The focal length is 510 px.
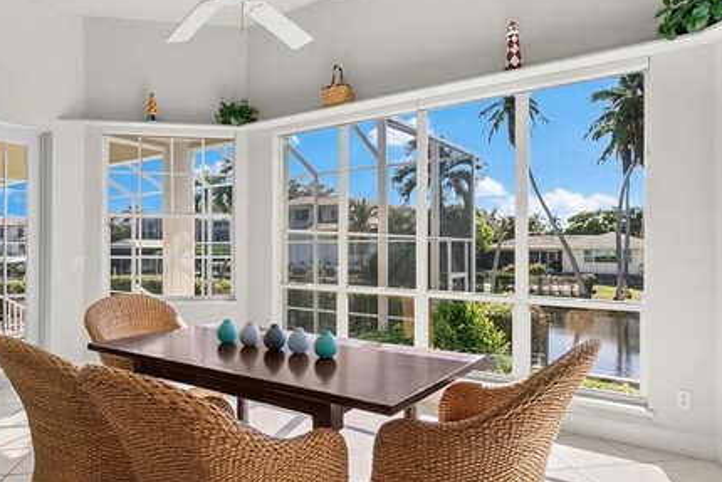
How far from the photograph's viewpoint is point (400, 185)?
4.24 m

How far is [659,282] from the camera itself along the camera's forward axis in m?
3.15

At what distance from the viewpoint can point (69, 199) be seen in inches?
179

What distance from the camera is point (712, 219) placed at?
3.01 metres

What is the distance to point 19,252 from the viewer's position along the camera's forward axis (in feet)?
14.4

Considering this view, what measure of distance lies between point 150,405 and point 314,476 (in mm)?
545

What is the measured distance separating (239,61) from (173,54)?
2.07 feet

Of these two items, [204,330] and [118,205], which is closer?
[204,330]

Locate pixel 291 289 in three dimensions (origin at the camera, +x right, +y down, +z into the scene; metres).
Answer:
(-0.67, 0.46, 4.84)

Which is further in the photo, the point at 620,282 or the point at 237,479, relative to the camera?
the point at 620,282

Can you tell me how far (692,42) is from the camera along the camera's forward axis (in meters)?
2.99

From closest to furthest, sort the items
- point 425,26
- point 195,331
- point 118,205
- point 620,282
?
1. point 195,331
2. point 620,282
3. point 425,26
4. point 118,205

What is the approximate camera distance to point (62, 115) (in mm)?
4563

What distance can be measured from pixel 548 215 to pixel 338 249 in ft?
5.88

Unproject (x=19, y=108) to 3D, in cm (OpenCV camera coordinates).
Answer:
(-297, -115, 426)

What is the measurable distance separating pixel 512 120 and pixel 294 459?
296cm

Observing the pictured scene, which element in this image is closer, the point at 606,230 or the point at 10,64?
the point at 606,230

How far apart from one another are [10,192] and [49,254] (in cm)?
63

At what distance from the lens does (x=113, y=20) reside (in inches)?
187

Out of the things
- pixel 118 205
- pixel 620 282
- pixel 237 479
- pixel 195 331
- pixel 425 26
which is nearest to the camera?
pixel 237 479

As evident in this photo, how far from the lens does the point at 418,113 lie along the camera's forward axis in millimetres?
4061

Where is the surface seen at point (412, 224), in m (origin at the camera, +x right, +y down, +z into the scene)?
(0.40, -0.14, 4.16)

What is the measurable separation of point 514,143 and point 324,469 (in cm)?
281
